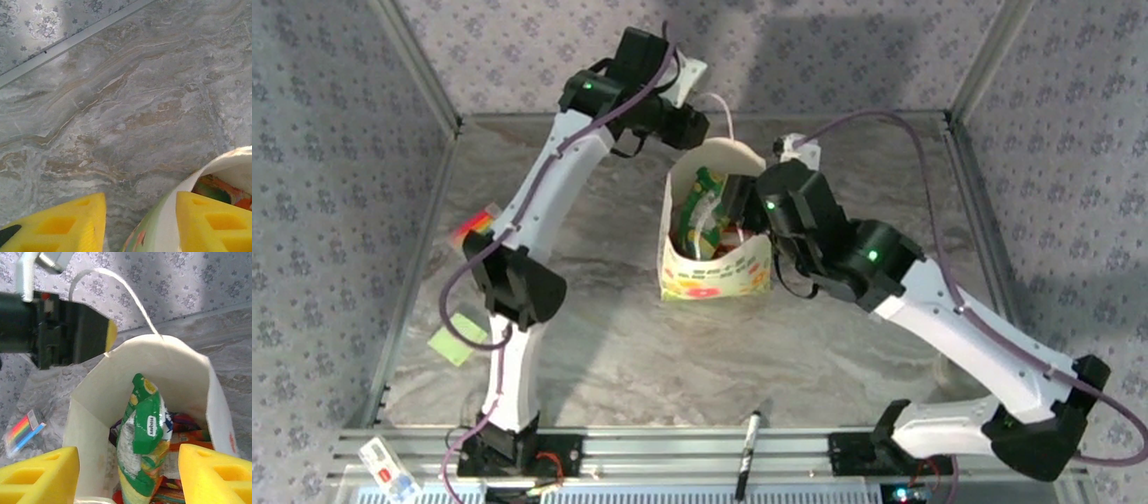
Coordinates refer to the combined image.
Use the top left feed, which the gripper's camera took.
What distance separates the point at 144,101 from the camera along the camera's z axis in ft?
1.313

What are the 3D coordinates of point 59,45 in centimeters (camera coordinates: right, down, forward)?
(-13.7, -16.4, 42.8)

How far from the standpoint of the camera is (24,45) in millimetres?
395

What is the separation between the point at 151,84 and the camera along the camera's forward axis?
41.1 cm

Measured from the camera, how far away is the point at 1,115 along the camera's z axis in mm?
378

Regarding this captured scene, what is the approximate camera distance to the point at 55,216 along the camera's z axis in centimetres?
7.2

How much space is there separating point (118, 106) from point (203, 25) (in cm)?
28.0

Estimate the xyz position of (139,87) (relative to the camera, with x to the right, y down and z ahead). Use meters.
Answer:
(0.026, -0.077, 0.408)

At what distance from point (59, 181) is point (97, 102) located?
0.155m

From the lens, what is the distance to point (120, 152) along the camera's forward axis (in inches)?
14.56

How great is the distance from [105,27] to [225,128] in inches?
12.88

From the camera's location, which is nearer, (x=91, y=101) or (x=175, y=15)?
(x=91, y=101)

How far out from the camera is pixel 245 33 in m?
0.463

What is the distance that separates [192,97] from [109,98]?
0.541ft

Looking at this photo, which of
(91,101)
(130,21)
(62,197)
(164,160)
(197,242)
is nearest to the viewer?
(197,242)

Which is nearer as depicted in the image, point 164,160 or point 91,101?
point 164,160

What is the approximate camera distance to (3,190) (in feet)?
1.122
